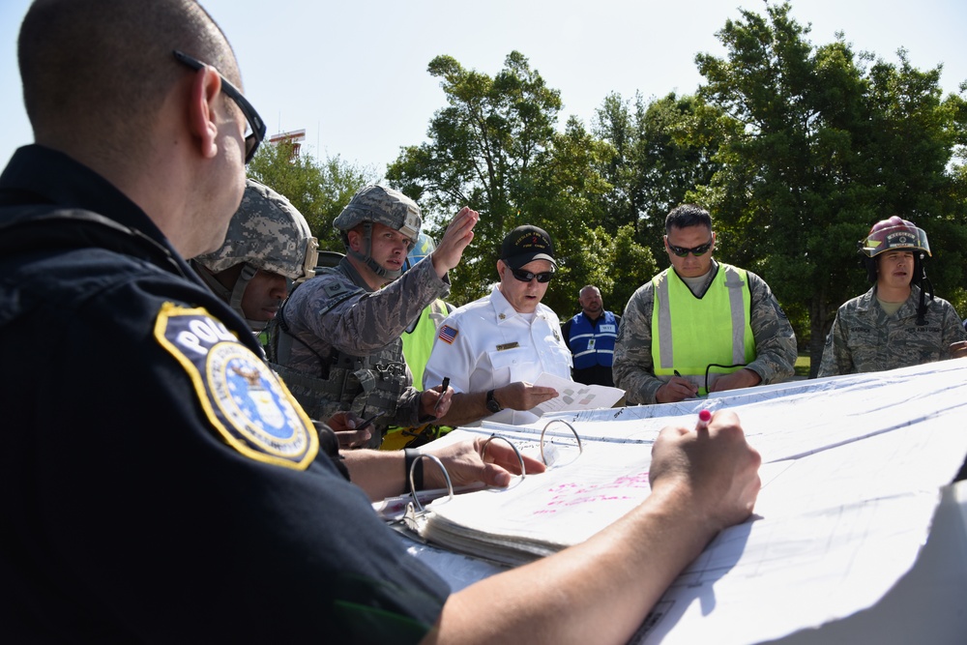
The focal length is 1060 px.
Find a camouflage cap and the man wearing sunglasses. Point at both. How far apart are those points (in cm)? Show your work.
Camouflage cap: at (266, 237), depth: about 261.1 cm
Man wearing sunglasses: at (503, 339), depth: about 344.9 cm
Difference across the image: about 65.5 cm
Depth difference = 344.9 - 261.1 = 83.8 cm
Distance = sqrt(difference across the image^2 + depth difference^2) = sqrt(65.5^2 + 83.8^2) = 106.4 cm
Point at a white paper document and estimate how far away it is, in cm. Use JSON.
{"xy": [574, 395], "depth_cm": 298.5}
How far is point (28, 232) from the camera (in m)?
1.35
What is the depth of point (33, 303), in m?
1.31
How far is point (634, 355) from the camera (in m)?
3.67
